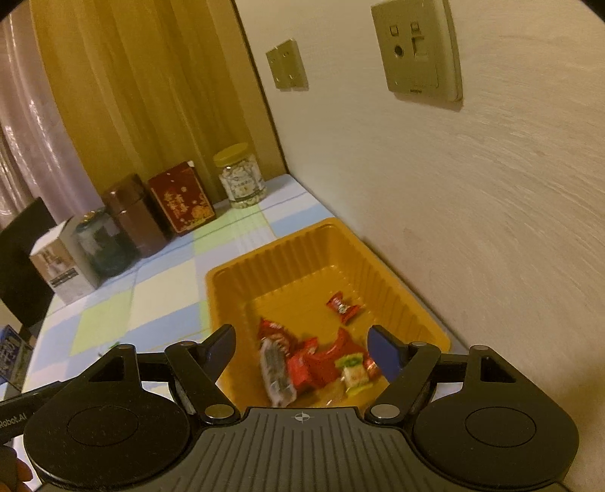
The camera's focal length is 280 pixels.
**Question:** Range to the surface at 141,122? Tell me briefly.
**Answer:** Maybe 21.8 inches.

**Question:** Need depth of the surface at 126,113 from the camera. Answer in a sentence.
**Answer:** The depth is 20.6 inches.

**Question:** between the surface at 118,168 and the surface at 527,179 which is further from camera
Tell me briefly.
**Answer:** Probably the surface at 118,168.

**Question:** The surface at 151,64 is how far from the camera? Tell me briefly.
**Answer:** Around 19.0 inches.

**Question:** Is the gap between the camera and the surface at 187,173 smaller than 50 inches?
**Answer:** Yes

**Question:** How far is the surface at 143,290 from me, looking through this camera? Tell me briefly.
**Answer:** Somewhere near 21.4 inches.

